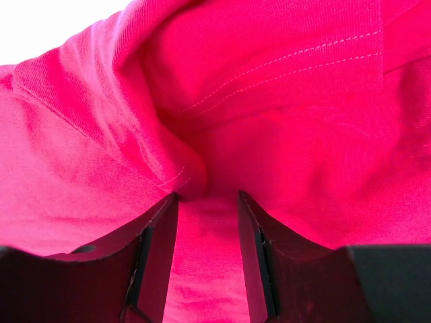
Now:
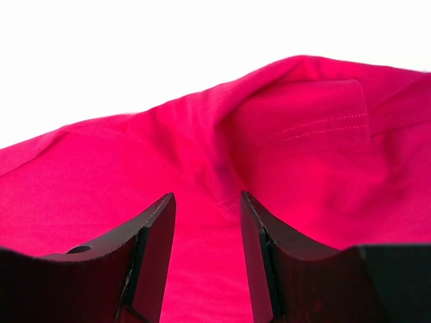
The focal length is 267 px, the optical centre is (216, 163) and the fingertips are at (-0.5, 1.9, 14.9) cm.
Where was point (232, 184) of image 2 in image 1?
[175, 158]
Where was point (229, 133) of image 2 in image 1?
[155, 79]
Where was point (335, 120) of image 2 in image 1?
[325, 49]
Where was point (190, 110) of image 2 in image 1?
[92, 45]
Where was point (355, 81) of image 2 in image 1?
out of view
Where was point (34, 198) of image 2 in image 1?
out of view
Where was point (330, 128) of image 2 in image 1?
[319, 63]
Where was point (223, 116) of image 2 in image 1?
[131, 51]
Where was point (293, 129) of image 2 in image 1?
[257, 69]
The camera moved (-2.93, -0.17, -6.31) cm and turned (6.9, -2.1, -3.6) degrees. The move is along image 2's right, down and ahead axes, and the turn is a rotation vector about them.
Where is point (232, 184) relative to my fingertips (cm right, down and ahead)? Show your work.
In image 1: (175, 158)
Lens distortion: small
Without the rotation = (175, 158) rotated by (-6.9, 2.1, 3.6) degrees = (184, 188)
Disparity in x = 184 - 232 = -48 px
Pixels from centre = 184 - 216 = -32 px
Depth = (focal length * move right - pixels from centre * move ahead) / disparity = (267 * (-2.93) - (-32) * (-6.31)) / (-48) = (-782.31 - 201.92) / (-48) = -984.23 / (-48) = 20.5 cm
Right of the camera = (x - centre x) * depth / focal length = (232 - 216) * 20.5 / 267 = 1.2 cm
Down from the camera = (y - centre y) * depth / focal length = (184 - 163) * 20.5 / 267 = 1.6 cm
From the fingertips = (right, down, depth) - fingertips = (1.2, 1.6, 20.5) - (-0.5, 1.9, 14.9) = (1.7, -0.3, 5.6) cm
Is that point where the fingertips would close? no
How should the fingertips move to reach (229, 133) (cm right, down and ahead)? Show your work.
In image 1: (155, 79)
Lens distortion: small
Without the rotation = (155, 79) rotated by (-6.9, 2.1, 3.6) degrees = (171, 110)
Disparity in x = 171 - 229 = -58 px
Pixels from centre = 171 - 216 = -45 px
Depth = (focal length * move right - pixels from centre * move ahead) / disparity = (267 * (-2.93) - (-45) * (-6.31)) / (-58) = (-782.31 - 283.95) / (-58) = -1066.26 / (-58) = 18.4 cm
Right of the camera = (x - centre x) * depth / focal length = (229 - 216) * 18.4 / 267 = 0.9 cm
Down from the camera = (y - centre y) * depth / focal length = (133 - 163) * 18.4 / 267 = -2.1 cm
From the fingertips = (right, down, depth) - fingertips = (0.9, -2.1, 18.4) - (-0.5, 1.9, 14.9) = (1.4, -4.0, 3.5) cm
Is that point where the fingertips would close? no
